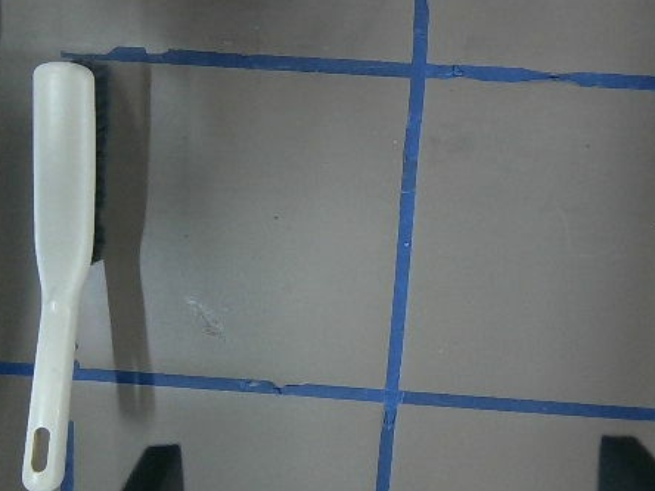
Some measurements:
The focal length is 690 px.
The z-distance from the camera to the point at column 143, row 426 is 0.534 m.
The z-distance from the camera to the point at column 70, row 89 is 0.429 m.
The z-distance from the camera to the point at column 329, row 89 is 0.473 m.
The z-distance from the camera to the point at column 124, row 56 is 0.476 m.
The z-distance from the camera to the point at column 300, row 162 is 0.485 m.
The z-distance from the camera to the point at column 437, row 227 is 0.490 m.
